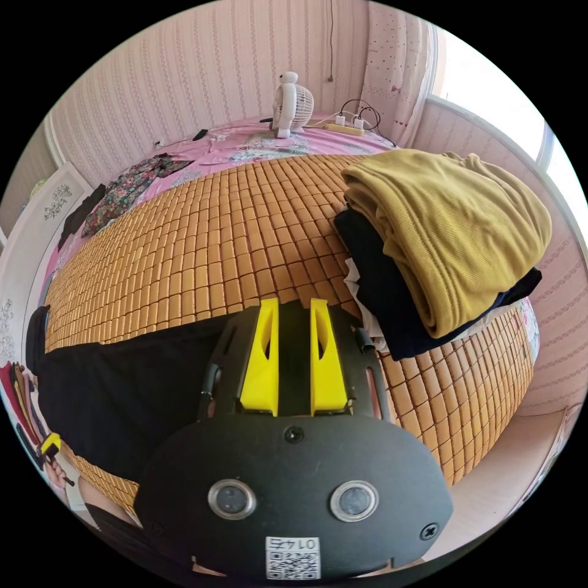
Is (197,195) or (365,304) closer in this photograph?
(365,304)

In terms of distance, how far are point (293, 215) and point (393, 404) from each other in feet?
1.053

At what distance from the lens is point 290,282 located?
8.95 inches

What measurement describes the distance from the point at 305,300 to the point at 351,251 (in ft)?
0.277

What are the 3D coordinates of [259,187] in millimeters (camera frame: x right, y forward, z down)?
(-82, 336, -253)

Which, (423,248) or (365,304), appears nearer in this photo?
(423,248)

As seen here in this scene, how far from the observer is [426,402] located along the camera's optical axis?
15.3 cm

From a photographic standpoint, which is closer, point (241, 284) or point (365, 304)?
point (365, 304)

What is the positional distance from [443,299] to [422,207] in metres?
0.073

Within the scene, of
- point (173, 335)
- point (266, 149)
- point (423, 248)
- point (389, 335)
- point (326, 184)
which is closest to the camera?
point (423, 248)

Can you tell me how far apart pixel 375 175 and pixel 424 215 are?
6.9 centimetres

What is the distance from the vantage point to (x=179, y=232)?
28.3 cm

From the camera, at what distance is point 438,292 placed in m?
0.093

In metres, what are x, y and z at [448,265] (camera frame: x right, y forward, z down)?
(0.109, 0.092, -0.024)

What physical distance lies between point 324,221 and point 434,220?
20.1 cm

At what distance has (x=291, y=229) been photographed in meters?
0.269

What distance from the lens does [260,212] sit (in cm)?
29.1

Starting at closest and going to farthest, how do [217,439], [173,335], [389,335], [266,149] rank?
[217,439] < [389,335] < [173,335] < [266,149]

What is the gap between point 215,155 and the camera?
18.35 inches

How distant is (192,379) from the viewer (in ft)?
0.553

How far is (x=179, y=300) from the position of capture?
221 millimetres

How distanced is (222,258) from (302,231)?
0.135 meters

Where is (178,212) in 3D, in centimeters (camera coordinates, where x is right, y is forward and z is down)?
(-27.0, 31.3, -19.9)
